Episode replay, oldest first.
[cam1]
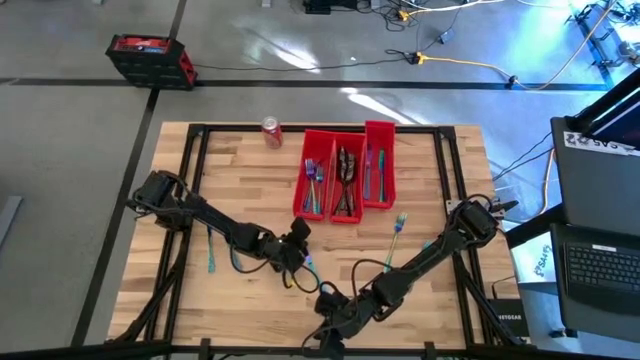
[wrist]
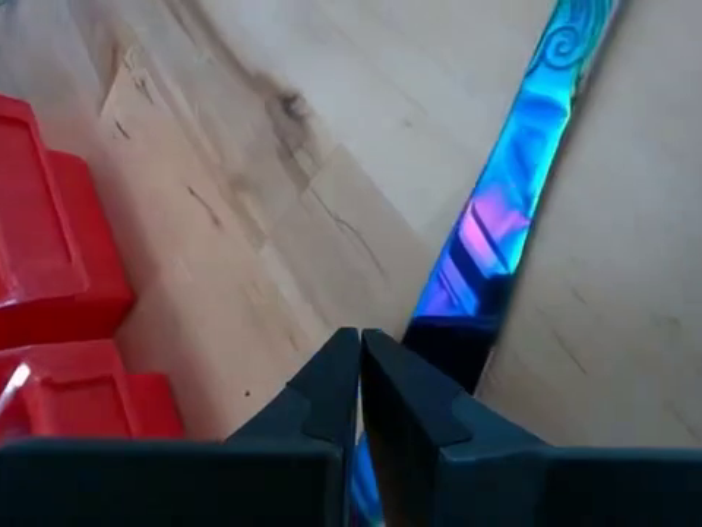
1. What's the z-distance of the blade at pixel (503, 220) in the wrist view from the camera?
9.9 centimeters
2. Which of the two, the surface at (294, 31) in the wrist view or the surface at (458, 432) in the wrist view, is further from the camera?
the surface at (294, 31) in the wrist view
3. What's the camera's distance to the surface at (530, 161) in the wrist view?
9.6 centimeters
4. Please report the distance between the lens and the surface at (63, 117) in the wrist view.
22.8 centimeters
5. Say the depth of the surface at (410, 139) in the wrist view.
11.3 centimeters
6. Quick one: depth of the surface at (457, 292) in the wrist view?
10.4 centimeters
